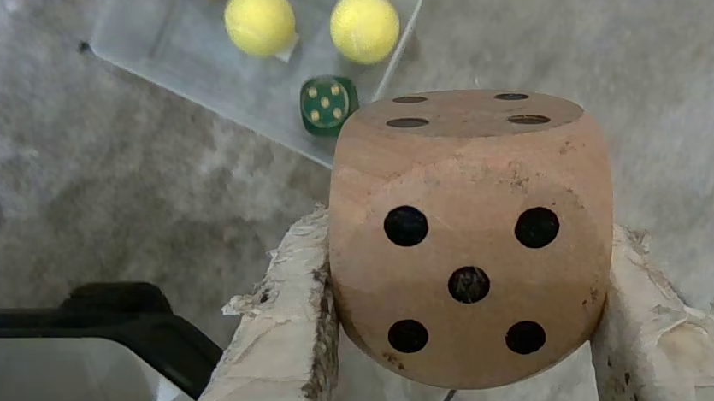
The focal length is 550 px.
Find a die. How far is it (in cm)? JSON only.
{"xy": [327, 97], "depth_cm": 51.9}
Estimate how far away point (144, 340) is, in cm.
36.6
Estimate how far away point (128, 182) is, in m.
0.60
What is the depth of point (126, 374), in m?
0.36
